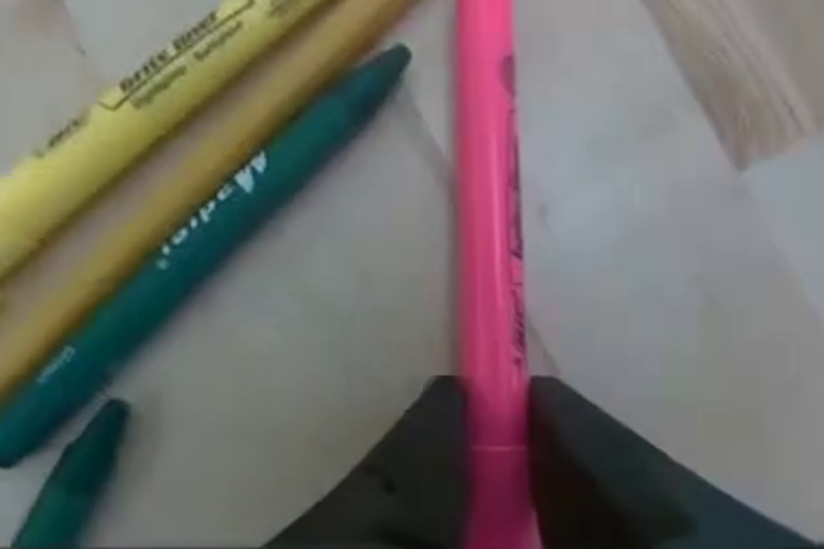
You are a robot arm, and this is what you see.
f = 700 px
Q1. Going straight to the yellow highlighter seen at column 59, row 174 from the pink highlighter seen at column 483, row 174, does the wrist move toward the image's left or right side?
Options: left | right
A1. left

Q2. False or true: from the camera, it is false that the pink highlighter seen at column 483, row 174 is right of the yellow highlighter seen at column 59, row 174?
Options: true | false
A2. false

